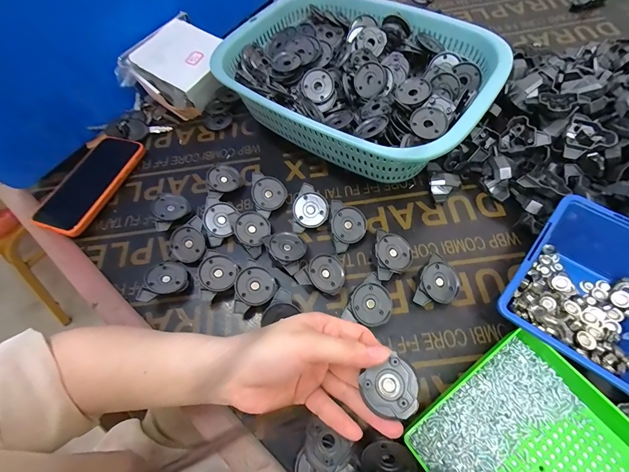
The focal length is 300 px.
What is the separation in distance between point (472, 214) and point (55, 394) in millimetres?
454

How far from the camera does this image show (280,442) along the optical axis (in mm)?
283

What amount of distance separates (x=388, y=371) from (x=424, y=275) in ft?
0.40

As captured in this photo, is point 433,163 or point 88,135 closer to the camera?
point 433,163

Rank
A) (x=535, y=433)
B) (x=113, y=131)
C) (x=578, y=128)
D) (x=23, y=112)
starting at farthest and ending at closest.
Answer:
(x=113, y=131)
(x=23, y=112)
(x=578, y=128)
(x=535, y=433)

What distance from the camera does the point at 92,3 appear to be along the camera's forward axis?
301mm

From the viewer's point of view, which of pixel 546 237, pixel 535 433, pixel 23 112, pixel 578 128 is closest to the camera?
pixel 535 433

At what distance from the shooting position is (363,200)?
1.275 ft

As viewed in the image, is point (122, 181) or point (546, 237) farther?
point (122, 181)

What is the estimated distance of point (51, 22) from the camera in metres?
0.28

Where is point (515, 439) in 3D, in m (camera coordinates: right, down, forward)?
(0.164, 0.166, 0.246)

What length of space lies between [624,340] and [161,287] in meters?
0.46

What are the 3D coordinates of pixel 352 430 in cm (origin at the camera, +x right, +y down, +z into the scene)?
(2.7, 13.8, 21.4)

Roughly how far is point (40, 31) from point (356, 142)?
0.999 feet

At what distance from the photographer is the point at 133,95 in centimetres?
48.9

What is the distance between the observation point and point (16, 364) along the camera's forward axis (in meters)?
0.26

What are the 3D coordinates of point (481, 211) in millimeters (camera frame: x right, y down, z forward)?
(203, -30, 365)

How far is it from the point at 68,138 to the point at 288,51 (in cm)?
35.3

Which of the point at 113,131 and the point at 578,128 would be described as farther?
the point at 113,131

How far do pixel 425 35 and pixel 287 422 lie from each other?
0.49 metres

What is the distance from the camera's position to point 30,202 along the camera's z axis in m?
0.44

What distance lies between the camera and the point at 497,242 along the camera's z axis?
343 mm

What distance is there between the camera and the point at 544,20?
51.8 centimetres
